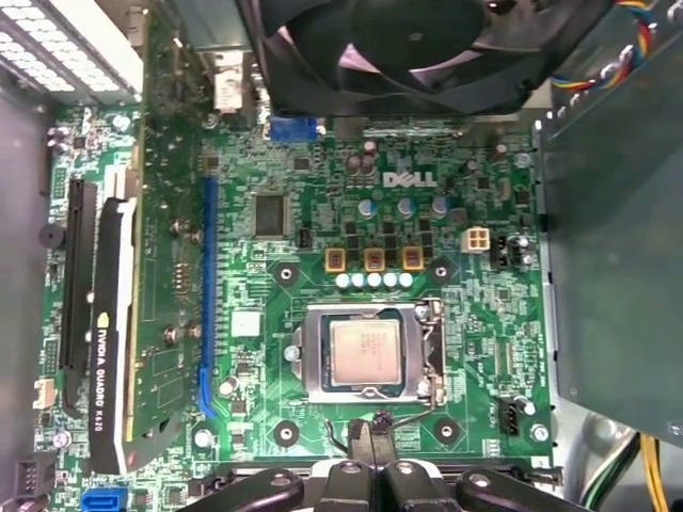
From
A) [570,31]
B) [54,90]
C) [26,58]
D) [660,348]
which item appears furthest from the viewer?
[54,90]

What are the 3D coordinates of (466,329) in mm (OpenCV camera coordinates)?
(61, 32, 203)

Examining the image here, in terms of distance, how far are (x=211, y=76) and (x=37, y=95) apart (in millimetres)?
88

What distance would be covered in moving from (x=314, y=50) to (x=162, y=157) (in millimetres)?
66

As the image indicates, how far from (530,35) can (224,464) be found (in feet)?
0.691

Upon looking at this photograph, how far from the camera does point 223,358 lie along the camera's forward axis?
202 mm

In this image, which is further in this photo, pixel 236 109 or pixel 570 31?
pixel 236 109

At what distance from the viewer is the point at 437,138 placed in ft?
0.700

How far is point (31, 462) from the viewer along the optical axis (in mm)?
188

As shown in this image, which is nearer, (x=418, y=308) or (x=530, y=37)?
(x=530, y=37)

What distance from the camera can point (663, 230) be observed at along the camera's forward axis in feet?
0.453

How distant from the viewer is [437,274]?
20.6 centimetres

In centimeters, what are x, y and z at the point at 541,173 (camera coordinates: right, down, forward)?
(10.6, -4.6, 22.1)

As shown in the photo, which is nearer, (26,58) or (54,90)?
(26,58)

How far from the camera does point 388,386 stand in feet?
0.643

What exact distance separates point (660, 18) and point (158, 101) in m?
0.171

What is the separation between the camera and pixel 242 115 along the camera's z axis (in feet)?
0.641

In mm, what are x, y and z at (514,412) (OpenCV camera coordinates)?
(79, 68, 190)

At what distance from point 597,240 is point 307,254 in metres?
0.127

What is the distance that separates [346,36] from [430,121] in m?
0.098

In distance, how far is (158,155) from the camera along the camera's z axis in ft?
0.488

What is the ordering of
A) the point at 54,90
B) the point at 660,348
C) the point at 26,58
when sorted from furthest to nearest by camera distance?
1. the point at 54,90
2. the point at 26,58
3. the point at 660,348

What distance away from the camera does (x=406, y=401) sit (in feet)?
0.642
